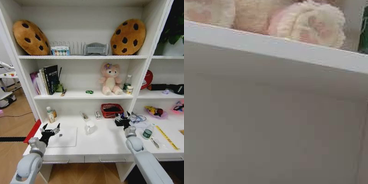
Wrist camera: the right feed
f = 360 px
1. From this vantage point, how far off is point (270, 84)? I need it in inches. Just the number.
21.6
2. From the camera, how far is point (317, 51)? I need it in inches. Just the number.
13.3
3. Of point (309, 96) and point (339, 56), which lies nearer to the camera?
point (339, 56)
